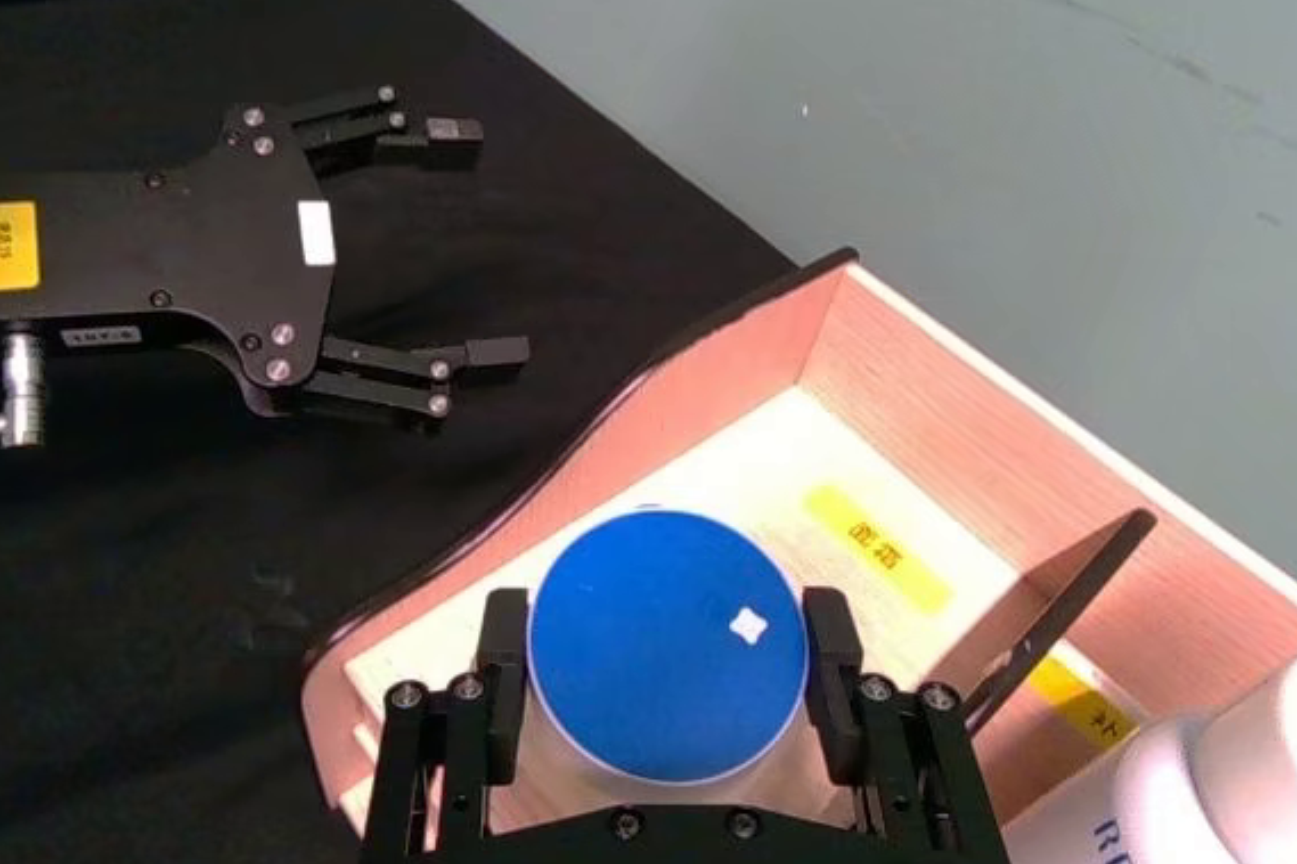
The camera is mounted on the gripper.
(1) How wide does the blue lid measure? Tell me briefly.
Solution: About 48 millimeters across.
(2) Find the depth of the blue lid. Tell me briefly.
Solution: 158 millimeters.
